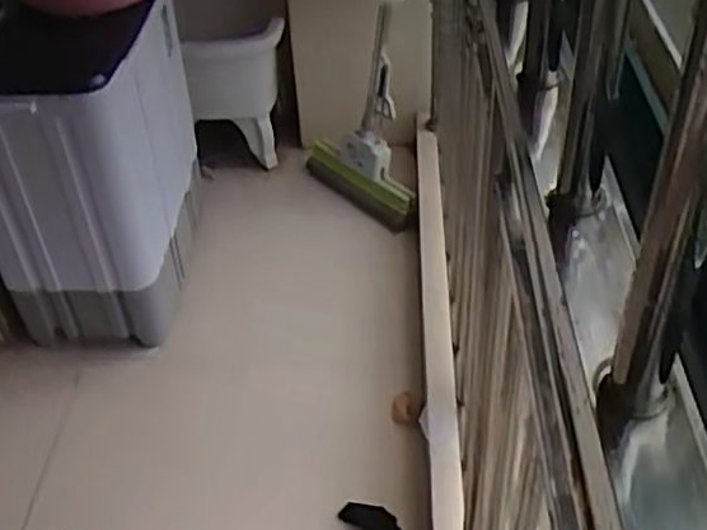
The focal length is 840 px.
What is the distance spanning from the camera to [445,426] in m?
1.500

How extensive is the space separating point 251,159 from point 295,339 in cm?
51.5

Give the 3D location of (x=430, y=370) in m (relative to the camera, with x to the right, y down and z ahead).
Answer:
(0.146, 0.201, 1.626)

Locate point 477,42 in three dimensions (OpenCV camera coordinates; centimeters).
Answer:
(15.0, -27.0, 102.1)

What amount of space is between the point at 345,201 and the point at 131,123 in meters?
0.743

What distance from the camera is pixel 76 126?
1.462 meters

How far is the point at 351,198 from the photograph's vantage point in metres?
2.149

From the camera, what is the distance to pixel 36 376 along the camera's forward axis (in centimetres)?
178.2

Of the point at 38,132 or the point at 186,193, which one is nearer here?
the point at 38,132

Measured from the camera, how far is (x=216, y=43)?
185.6cm

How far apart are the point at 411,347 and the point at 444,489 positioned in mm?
447

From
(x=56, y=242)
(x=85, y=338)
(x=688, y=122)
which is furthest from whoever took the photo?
(x=85, y=338)

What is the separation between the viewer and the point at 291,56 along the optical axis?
214.8 centimetres

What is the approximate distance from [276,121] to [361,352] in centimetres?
87.9

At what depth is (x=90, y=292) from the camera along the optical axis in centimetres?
169.6

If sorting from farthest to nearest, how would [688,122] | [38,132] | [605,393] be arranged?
[38,132] → [605,393] → [688,122]

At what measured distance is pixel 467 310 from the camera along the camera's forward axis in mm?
1565

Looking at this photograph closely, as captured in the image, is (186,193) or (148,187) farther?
(186,193)

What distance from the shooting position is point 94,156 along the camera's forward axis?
151.1 centimetres

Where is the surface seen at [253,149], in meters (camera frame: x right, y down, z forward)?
(-0.258, -0.299, 2.156)

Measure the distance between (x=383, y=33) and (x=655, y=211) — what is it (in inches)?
62.12

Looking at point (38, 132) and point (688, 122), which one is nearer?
point (688, 122)
